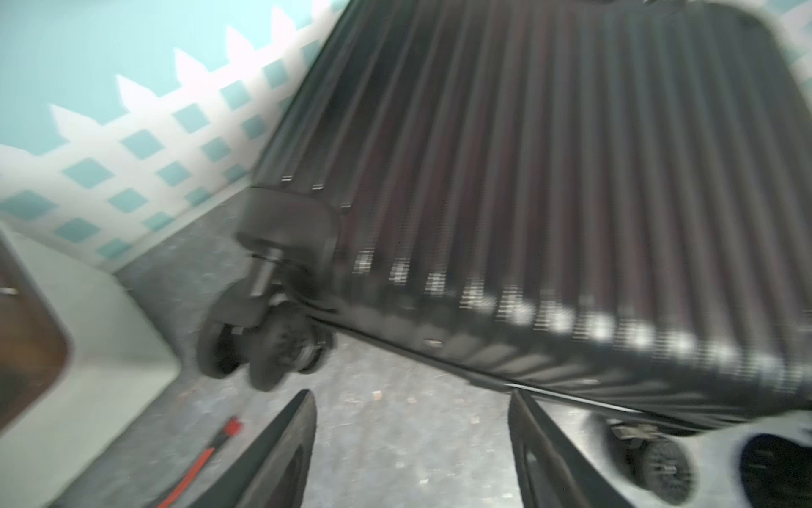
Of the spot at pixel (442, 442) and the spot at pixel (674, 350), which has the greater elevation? spot at pixel (674, 350)
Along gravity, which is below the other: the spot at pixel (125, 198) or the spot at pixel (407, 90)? spot at pixel (125, 198)
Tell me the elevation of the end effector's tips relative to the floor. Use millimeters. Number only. 248
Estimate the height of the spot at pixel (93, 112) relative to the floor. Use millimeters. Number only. 128
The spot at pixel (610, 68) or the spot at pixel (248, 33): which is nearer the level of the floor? spot at pixel (248, 33)
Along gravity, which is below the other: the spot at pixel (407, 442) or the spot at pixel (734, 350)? spot at pixel (407, 442)
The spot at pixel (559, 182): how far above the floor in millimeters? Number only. 213
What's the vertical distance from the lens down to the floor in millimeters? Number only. 355
